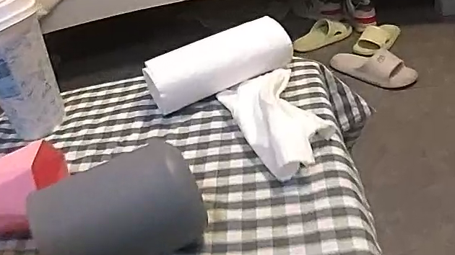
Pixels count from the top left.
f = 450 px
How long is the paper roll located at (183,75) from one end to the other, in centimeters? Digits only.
14.0
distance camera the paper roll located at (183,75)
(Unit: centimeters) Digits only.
39.6
